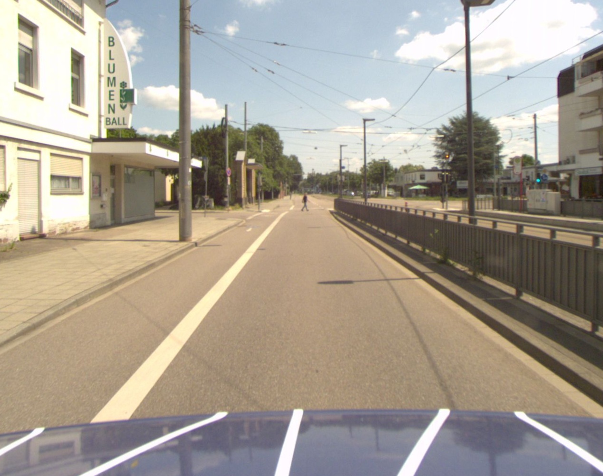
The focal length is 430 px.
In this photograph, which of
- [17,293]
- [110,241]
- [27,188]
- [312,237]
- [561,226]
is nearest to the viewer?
[17,293]

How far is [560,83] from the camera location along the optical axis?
38.1m

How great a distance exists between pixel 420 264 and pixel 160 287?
5346mm

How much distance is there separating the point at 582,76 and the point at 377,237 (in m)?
28.8

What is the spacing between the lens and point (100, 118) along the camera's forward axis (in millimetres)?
17152

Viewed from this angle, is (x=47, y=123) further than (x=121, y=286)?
Yes

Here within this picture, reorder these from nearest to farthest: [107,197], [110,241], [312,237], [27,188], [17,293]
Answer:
[17,293] < [27,188] < [110,241] < [312,237] < [107,197]

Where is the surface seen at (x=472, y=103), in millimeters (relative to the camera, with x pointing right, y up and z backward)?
(2898, 2306, -7174)

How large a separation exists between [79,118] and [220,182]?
19961 millimetres

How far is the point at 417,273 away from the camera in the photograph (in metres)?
8.42

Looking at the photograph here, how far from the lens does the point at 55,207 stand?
14321mm

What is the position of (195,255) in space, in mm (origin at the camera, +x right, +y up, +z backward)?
(-2948, -451, -12002)

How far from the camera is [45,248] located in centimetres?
1219

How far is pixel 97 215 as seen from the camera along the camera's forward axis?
17.4 m

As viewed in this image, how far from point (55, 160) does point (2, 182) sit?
270 cm

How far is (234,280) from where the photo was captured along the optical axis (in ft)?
27.8

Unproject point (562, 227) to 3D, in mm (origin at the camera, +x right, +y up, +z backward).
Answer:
(11705, 519, -19552)

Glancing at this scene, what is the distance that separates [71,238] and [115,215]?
16.9ft

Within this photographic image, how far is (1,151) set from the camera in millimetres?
11658

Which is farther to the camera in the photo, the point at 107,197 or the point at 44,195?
the point at 107,197

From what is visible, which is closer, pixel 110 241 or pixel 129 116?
pixel 110 241

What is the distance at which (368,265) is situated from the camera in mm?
10022

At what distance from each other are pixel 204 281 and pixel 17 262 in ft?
16.0
